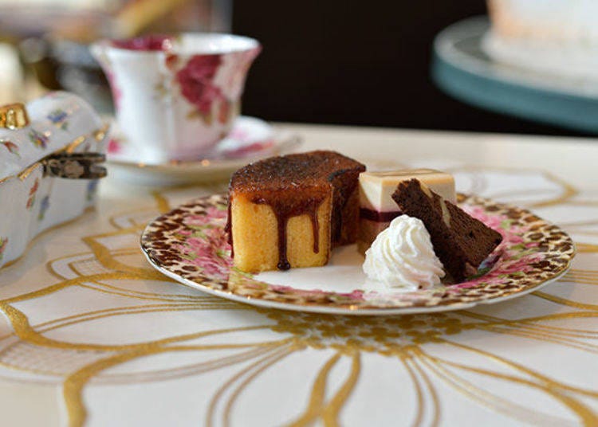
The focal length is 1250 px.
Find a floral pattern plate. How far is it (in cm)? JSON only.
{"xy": [342, 277], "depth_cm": 57.8}
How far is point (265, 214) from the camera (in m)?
0.582
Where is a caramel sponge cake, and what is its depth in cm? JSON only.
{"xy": [293, 209], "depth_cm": 58.6}
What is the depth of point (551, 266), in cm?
56.2
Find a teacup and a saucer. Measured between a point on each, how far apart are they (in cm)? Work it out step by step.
Teacup: at (175, 90), depth ~ 75.5 cm
Saucer: at (211, 163), depth ~ 74.0 cm
Offset in the image plane ~ 5.0 cm
Depth offset = 75.5 - 74.0 = 1.5 cm
Straight-line distance = sqrt(offset in the image plane**2 + depth offset**2) = sqrt(5.0**2 + 1.5**2) = 5.2 cm
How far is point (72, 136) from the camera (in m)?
0.638
